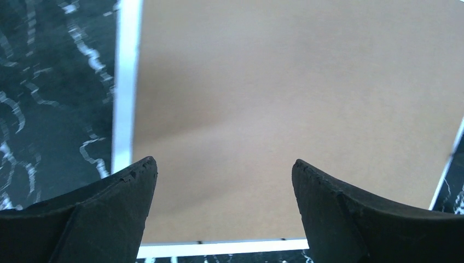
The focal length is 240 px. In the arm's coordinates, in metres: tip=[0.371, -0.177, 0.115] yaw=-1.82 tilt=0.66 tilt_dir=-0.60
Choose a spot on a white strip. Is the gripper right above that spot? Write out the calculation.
White strip: at (129, 13)
Going straight down, the gripper lands at: (201, 128)
Gap right in the image ≈ -0.057 m
Gap up in the image ≈ 0.102 m
Image right, in the arm's axes = (cos(yaw), sin(yaw)) = (cos(-1.82), sin(-1.82)) = (-0.247, -0.969)
Image up, in the arm's axes = (-sin(yaw), cos(yaw)) = (0.969, -0.247)
Move = gap right × image right + gap up × image up = -0.057 × (-0.247, -0.969) + 0.102 × (0.969, -0.247) = (0.113, 0.030) m
New position = tip + move = (0.371, -0.177) + (0.113, 0.030) = (0.484, -0.147) m
Distance to move = √(0.113² + 0.030²) = 0.117 m
Lined up (within 0.02 m)? 0.117 ≥ 0.02, so no
